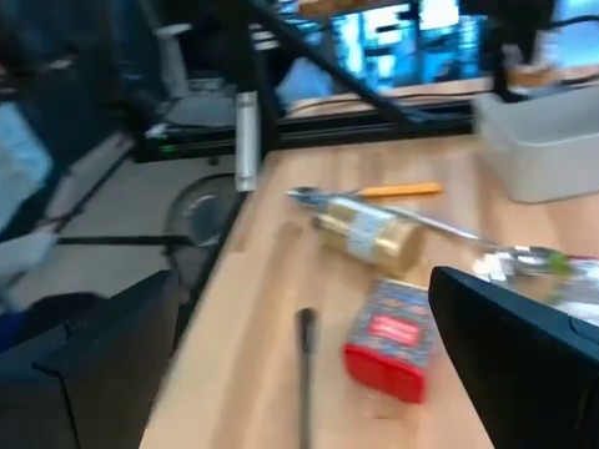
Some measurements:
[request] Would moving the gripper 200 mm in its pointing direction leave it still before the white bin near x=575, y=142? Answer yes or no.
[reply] Yes.
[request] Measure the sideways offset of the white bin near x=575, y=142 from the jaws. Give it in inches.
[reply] Right 10.9 in.
